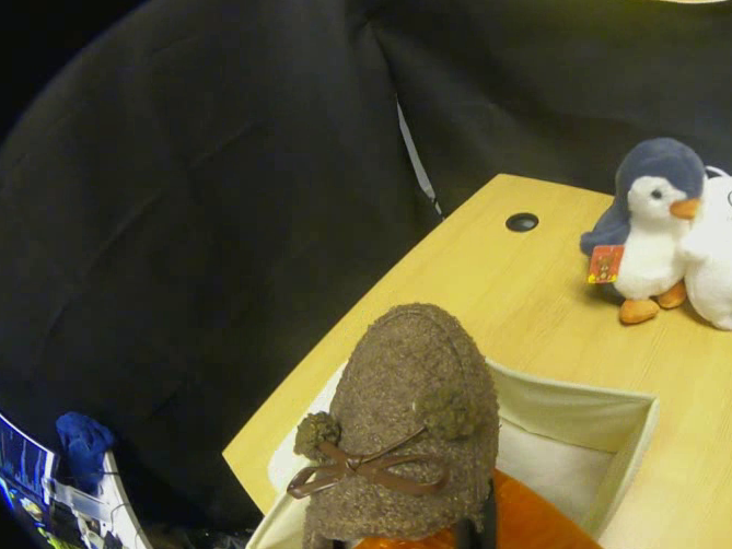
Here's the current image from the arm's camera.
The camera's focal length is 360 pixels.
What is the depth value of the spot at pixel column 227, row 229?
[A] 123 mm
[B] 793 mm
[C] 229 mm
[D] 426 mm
B
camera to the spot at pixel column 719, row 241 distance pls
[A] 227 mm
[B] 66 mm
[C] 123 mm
A
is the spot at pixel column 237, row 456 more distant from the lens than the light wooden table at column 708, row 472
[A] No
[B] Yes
B
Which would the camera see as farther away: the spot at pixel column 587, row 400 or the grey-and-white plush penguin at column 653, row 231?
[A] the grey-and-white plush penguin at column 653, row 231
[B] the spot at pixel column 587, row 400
A
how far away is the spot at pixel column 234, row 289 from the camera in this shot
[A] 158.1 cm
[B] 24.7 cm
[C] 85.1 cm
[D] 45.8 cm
C
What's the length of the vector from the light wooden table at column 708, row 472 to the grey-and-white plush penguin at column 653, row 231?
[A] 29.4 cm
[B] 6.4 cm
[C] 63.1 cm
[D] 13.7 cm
A
